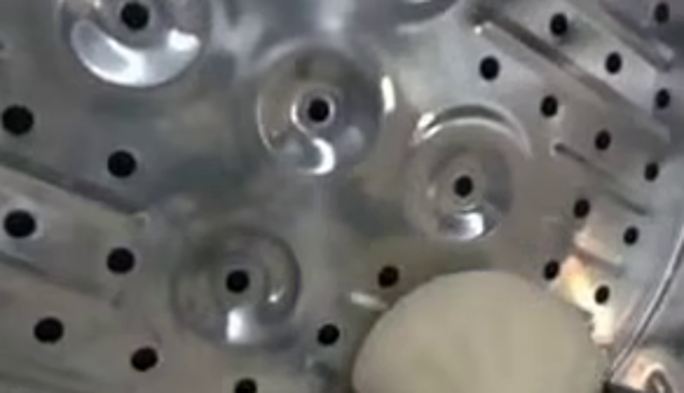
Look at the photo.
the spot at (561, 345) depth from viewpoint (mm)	228
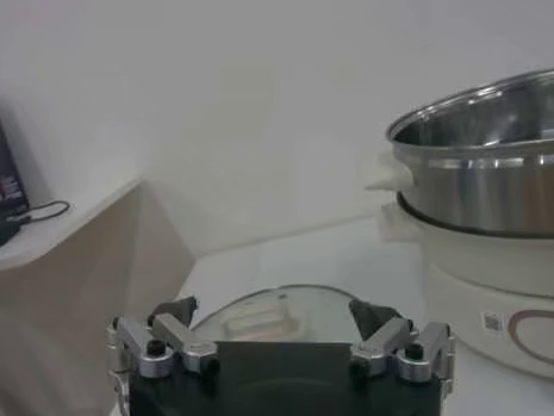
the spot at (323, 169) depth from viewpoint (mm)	771
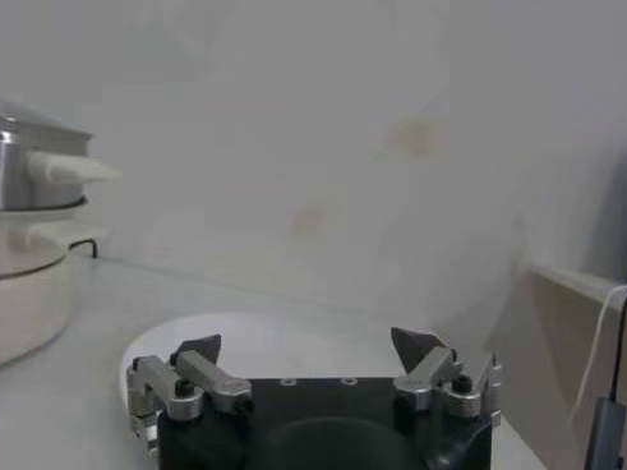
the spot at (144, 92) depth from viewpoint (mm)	714
